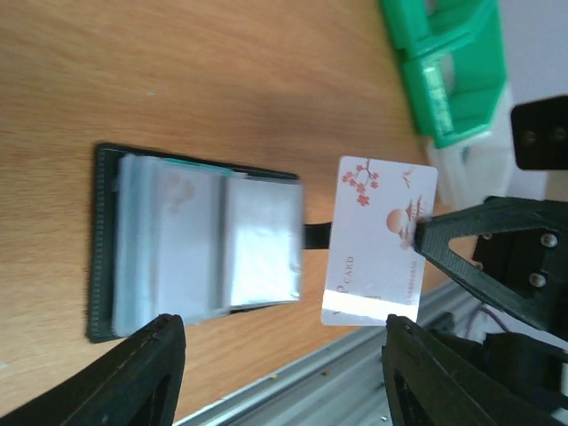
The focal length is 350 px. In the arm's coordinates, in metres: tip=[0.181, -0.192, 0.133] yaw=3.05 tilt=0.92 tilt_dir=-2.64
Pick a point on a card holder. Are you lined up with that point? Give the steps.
Card holder: pixel (109, 153)
Going straight down, the gripper lands at: (112, 277)
Error right in the image ≈ 0.000 m
Error up in the image ≈ 0.064 m
Image right, in the arm's axes = (cos(yaw), sin(yaw)) = (cos(3.05), sin(3.05)) = (-0.996, 0.091)
Image up, in the arm's axes = (-sin(yaw), cos(yaw)) = (-0.091, -0.996)
Move = error right * image right + error up * image up = 0.000 * (-0.996, 0.091) + 0.064 * (-0.091, -0.996) = (-0.006, -0.064) m
New position = tip + move = (0.181, -0.192) + (-0.006, -0.064) = (0.175, -0.256) m
Length of the move = sqrt((-0.006)^2 + (-0.064)^2) = 0.064 m
Lined up (within 0.02 m)? 0.064 >= 0.02, so no
